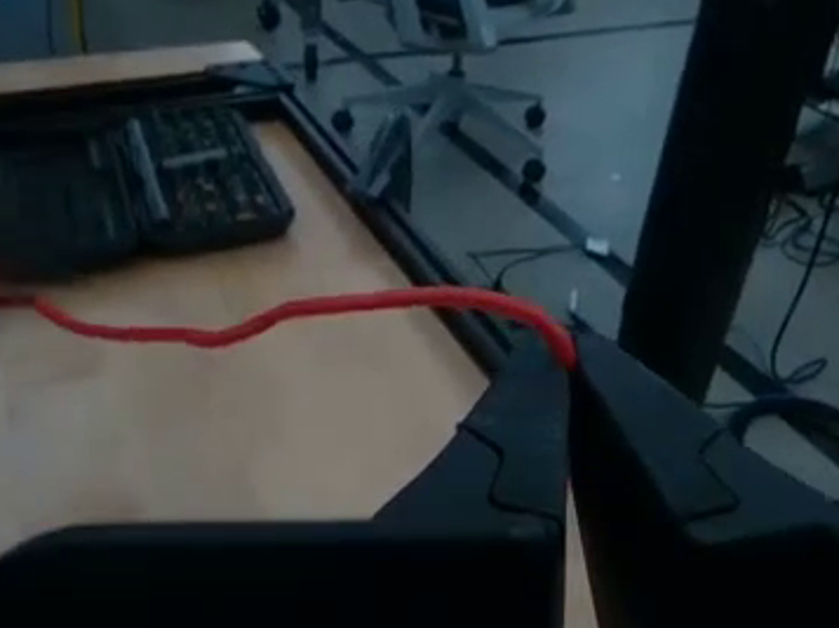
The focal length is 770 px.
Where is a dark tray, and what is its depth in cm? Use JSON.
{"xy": [212, 203], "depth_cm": 48.0}
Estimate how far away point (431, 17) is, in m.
1.97
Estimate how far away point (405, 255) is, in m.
0.46
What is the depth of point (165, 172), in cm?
49.8
